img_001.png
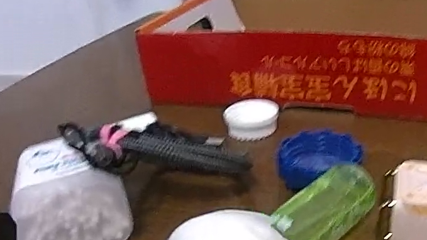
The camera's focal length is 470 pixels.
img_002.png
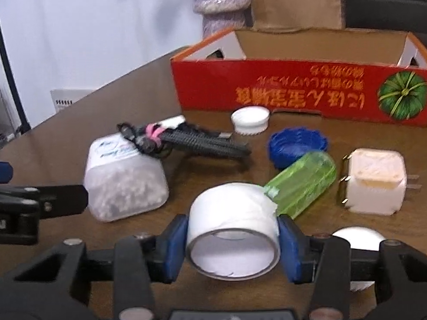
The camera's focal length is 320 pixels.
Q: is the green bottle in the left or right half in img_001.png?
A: Right.
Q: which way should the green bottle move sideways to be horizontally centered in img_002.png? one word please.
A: Left.
